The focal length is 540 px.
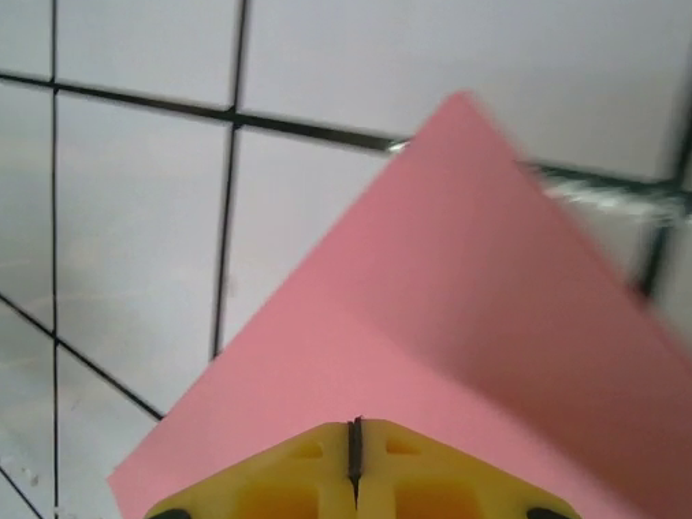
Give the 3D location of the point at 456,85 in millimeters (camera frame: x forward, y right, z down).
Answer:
(99, 20, -32)

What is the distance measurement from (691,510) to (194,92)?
0.463ft

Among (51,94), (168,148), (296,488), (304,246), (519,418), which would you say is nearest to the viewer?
(296,488)

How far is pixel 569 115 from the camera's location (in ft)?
0.289

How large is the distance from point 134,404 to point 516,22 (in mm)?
168

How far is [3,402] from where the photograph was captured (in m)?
0.267

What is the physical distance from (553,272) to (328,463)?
5.0 centimetres

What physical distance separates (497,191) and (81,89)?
15.2 centimetres

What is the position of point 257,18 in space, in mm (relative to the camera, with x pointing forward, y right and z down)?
(127, -21, -58)

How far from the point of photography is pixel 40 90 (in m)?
0.201

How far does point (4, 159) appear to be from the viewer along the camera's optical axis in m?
0.228

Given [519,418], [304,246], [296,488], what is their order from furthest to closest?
1. [304,246]
2. [519,418]
3. [296,488]

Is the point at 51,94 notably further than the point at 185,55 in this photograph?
Yes

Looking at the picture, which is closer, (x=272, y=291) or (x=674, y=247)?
(x=674, y=247)

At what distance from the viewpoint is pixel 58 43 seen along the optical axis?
18.8 cm

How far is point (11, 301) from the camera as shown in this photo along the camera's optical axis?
0.244m

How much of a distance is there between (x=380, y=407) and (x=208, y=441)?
0.225ft

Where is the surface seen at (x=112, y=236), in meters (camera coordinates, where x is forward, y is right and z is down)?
(0.182, -0.079, -0.008)

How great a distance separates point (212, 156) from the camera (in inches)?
5.68

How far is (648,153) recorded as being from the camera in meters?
0.082

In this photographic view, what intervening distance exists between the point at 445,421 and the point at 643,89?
2.77 inches

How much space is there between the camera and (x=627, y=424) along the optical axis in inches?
3.51
